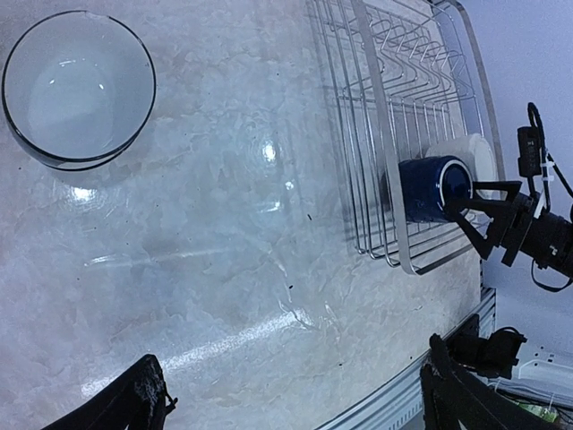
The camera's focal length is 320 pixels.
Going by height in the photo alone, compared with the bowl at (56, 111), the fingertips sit lower.
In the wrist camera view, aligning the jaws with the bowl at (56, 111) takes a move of 21.0 cm left and 7.4 cm up.
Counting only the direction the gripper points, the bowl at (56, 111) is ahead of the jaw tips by 18.2 cm.
